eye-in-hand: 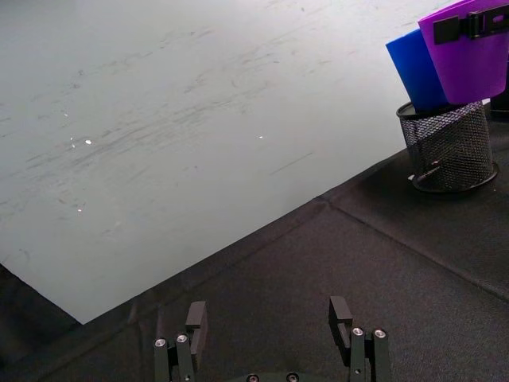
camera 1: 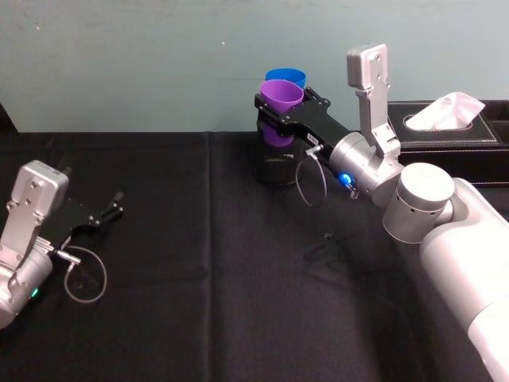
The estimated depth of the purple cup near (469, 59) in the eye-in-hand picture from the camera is 11.1 inches.
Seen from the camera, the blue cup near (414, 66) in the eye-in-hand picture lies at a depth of 12.6 inches.
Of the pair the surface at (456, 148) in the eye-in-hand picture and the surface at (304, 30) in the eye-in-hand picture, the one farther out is the surface at (304, 30) in the eye-in-hand picture.
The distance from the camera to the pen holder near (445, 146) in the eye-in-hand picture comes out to 13.0 inches.
